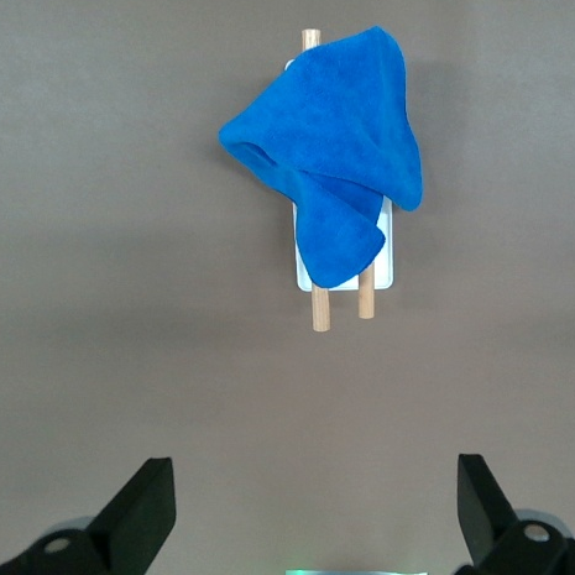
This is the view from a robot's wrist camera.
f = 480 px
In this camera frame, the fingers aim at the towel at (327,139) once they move up.
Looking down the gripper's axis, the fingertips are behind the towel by 20.9 centimetres.
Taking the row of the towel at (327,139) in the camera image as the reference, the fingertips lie below it.
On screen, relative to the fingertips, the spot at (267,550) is lower.
